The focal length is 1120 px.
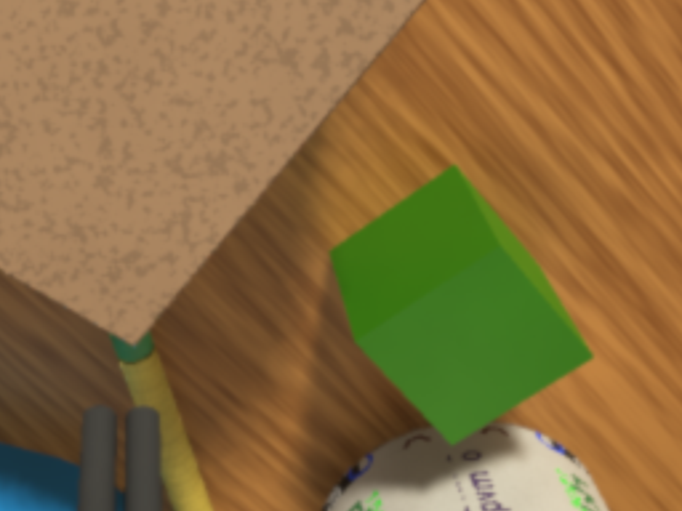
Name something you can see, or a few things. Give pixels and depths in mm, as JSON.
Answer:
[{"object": "cube", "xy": [454, 307], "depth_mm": 238}, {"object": "pen", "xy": [182, 475], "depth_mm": 285}, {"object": "box", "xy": [91, 14], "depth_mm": 167}]

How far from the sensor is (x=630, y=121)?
0.26m

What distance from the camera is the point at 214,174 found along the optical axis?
0.608 ft

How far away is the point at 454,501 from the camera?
27.3 centimetres

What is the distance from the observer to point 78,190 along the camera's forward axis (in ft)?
0.60

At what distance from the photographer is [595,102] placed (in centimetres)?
25.8
